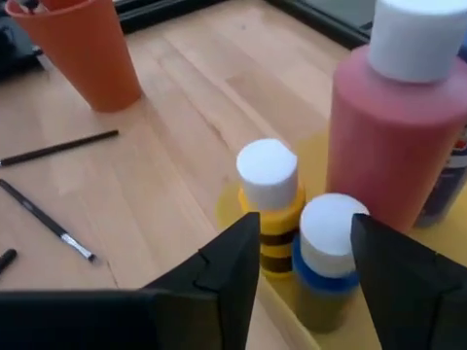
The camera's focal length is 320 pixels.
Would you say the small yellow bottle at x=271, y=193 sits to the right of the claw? no
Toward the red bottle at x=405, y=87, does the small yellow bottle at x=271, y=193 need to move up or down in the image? up
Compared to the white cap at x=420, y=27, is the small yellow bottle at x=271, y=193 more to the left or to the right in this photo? left
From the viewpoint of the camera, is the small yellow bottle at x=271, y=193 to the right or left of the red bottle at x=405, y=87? left
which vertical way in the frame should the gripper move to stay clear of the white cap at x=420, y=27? down
